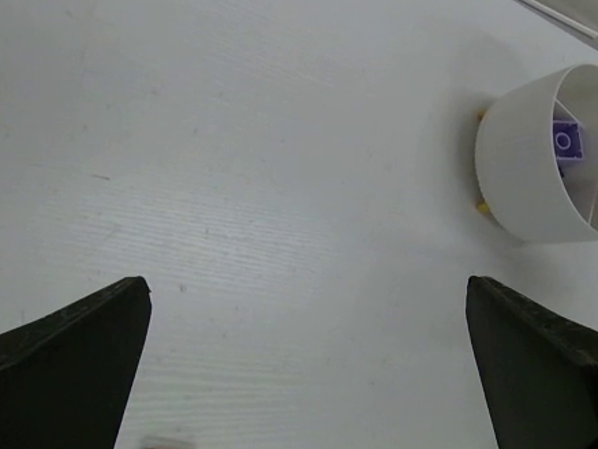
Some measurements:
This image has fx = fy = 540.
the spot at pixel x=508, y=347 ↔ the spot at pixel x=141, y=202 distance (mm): 261
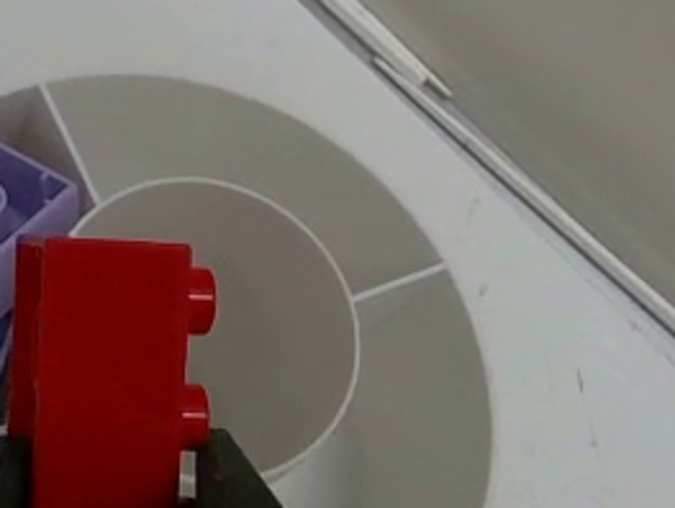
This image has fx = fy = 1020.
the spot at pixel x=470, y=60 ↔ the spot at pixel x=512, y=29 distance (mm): 23
